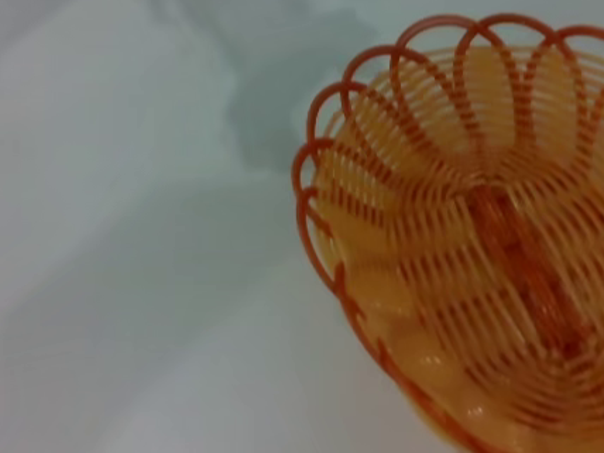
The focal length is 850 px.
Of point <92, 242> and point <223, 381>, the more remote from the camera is point <92, 242>.
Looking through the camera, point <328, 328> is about 315mm away.
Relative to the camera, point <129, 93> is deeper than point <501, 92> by 117mm.
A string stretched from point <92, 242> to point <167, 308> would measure 55mm.
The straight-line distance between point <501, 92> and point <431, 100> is 27mm.
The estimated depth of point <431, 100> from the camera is 325mm.
